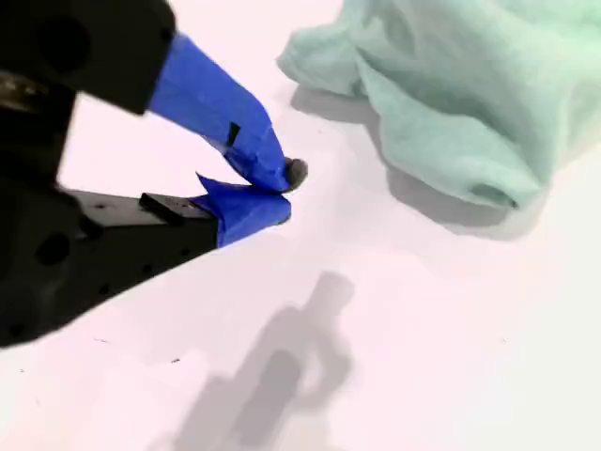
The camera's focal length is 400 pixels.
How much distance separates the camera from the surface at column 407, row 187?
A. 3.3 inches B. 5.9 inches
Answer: B.
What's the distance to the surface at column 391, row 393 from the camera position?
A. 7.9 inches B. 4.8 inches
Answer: B.
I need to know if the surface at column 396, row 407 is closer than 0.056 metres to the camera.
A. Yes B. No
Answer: B.
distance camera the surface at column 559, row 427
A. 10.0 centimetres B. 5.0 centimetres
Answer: A.
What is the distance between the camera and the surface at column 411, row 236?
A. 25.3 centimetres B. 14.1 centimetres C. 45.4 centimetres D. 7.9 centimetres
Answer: B.
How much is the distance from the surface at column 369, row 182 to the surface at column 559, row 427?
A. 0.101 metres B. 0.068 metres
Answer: A.
